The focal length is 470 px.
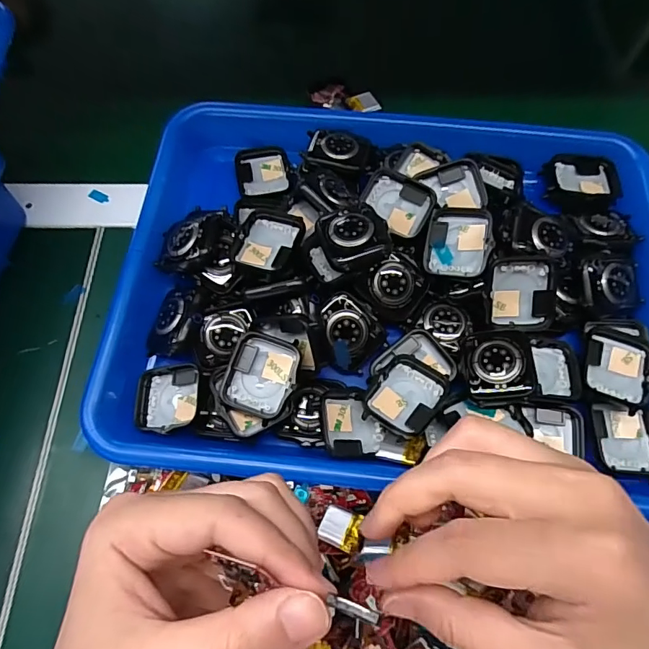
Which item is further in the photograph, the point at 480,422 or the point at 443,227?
the point at 443,227

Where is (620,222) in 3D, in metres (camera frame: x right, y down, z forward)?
(0.189, -0.065, 0.299)

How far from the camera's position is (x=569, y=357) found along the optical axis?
0.262 metres

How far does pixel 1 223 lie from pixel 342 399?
24.9 cm

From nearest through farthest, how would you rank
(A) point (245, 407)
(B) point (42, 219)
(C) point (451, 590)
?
(C) point (451, 590) → (A) point (245, 407) → (B) point (42, 219)

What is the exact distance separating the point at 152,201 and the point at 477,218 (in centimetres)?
20.0

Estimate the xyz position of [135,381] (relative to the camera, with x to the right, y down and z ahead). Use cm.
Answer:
(-10.6, 3.2, 26.4)

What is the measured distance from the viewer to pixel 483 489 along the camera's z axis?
166 millimetres

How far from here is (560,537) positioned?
0.473 ft

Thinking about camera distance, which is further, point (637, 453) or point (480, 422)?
point (637, 453)

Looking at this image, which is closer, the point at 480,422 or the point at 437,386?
the point at 480,422

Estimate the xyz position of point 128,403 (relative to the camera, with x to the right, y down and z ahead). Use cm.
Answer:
(-10.9, 4.4, 25.9)

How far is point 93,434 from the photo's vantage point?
23.7cm

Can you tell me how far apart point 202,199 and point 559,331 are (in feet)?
0.807

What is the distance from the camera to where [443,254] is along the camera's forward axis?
27.9 centimetres

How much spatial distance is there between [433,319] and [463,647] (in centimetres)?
16.3

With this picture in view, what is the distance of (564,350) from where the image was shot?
10.38 inches

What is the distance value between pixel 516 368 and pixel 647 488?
0.297ft

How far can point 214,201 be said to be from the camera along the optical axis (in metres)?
0.331

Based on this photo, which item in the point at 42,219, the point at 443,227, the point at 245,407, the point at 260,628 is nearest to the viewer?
the point at 260,628

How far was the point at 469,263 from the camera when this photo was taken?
0.895 feet

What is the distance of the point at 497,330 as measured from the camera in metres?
0.262

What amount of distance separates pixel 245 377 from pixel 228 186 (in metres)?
0.155
